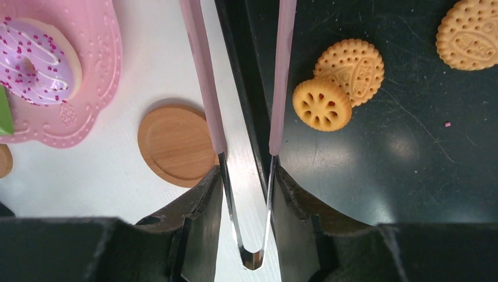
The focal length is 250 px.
Query: If you counted objects on each side of the photo's vertical midline, which side's count, left or right, would leave out the pink donut?
Result: right
Query: To centre the pink donut in the next shot, should the wrist yaw left or right?
Result: left
